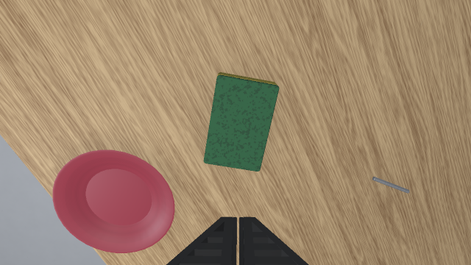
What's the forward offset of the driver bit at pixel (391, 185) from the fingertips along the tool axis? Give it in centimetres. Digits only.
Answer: 26.9
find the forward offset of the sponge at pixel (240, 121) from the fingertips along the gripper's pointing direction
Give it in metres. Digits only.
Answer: 0.236
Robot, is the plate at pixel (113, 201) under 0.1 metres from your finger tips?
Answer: no
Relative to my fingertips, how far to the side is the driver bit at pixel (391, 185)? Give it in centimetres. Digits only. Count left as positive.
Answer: -21.6
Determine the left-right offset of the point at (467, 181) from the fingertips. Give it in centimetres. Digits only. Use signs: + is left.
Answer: -32.9
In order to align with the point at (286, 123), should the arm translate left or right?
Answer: right
